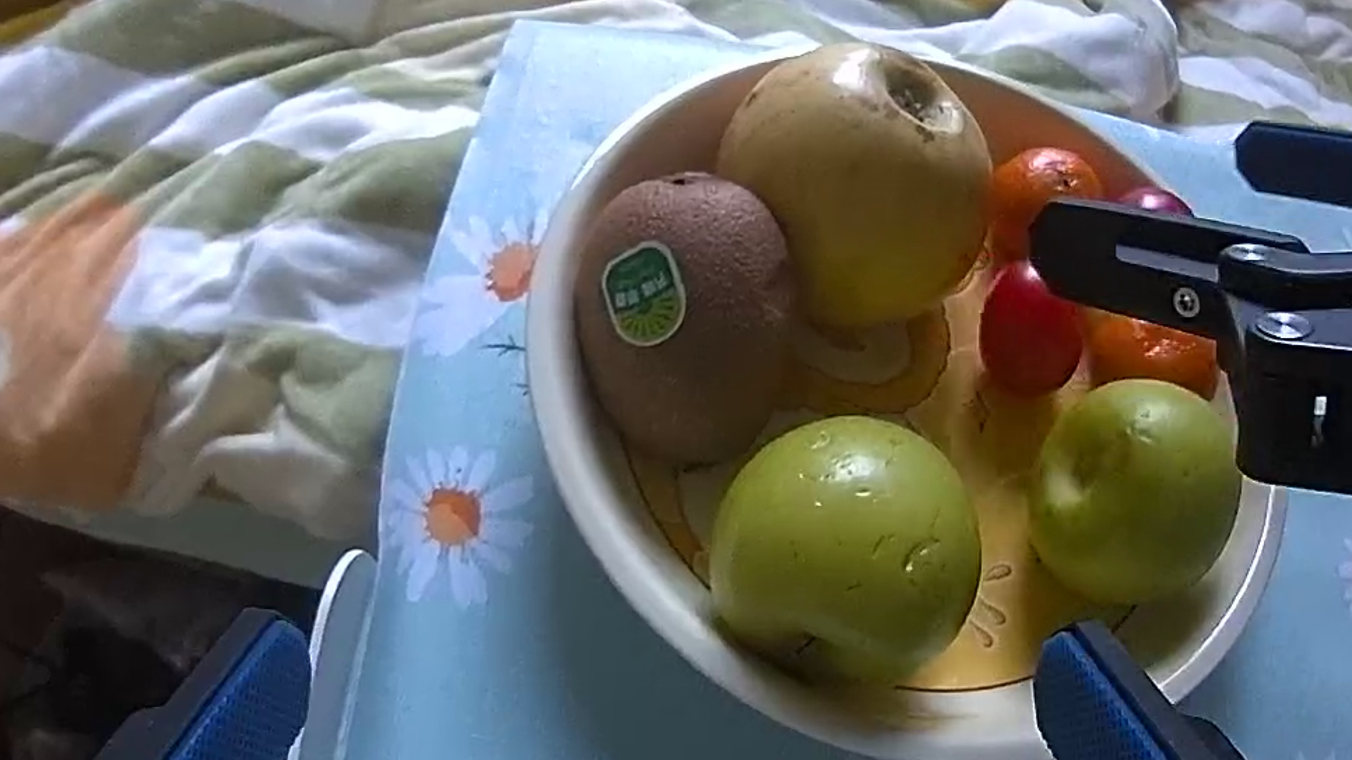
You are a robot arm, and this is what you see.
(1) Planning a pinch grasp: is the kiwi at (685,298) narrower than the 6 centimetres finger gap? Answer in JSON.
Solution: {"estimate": true}
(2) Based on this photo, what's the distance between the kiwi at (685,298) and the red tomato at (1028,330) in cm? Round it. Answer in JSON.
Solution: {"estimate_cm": 9}
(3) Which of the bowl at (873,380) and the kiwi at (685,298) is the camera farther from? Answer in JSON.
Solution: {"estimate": "bowl"}
